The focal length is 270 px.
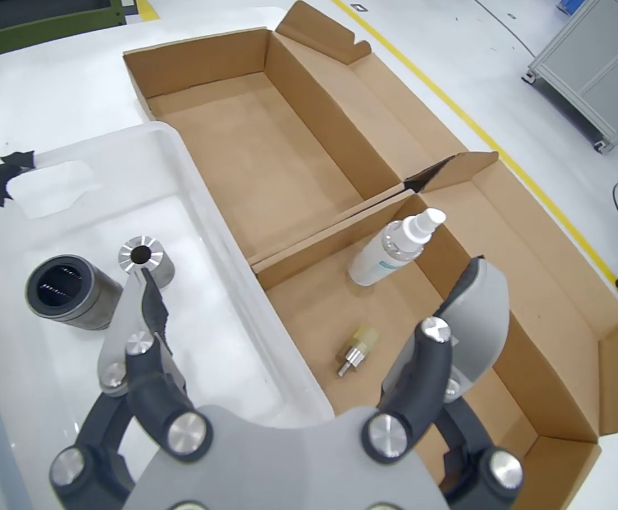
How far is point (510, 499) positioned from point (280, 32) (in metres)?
0.521

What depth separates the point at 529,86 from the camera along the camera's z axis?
2.215m

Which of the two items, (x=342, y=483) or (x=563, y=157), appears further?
(x=563, y=157)

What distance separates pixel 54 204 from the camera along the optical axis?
0.241 meters

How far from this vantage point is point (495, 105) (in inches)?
74.08

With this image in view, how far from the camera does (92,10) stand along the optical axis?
62.0 cm

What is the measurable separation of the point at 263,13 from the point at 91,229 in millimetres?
537

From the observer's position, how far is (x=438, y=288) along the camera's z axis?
1.107 feet

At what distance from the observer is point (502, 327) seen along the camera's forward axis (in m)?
0.086

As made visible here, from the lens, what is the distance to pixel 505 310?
0.289 feet

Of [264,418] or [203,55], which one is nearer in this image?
[264,418]

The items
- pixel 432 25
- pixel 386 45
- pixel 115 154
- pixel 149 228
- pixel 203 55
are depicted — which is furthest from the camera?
pixel 432 25

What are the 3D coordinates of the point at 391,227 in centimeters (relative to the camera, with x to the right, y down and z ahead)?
(7.1, -2.4, 24.1)

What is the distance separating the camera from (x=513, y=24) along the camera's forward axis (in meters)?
2.867

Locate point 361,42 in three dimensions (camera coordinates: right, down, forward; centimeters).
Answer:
(9.8, -40.8, 49.8)

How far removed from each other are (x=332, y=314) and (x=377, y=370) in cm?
7.6

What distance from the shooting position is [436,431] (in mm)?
278

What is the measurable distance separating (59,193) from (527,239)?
2.009 feet

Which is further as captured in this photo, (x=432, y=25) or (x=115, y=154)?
(x=432, y=25)

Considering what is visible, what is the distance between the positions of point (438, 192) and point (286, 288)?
22.9cm

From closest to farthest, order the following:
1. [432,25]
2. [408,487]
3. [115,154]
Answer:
[408,487] < [115,154] < [432,25]

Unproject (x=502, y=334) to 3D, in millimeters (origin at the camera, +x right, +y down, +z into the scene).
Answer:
(61, 26, 86)

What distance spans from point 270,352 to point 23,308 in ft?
0.799
